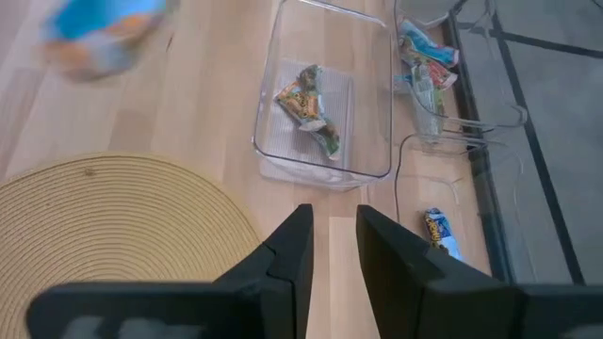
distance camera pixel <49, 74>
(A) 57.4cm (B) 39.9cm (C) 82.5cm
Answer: (B)
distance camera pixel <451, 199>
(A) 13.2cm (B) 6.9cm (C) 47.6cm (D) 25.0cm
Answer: (C)
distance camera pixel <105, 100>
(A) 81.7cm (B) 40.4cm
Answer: (B)
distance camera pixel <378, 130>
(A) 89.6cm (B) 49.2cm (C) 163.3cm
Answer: (B)
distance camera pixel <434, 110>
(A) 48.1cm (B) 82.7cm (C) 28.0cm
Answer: (A)
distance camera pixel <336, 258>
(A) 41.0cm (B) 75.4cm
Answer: (A)
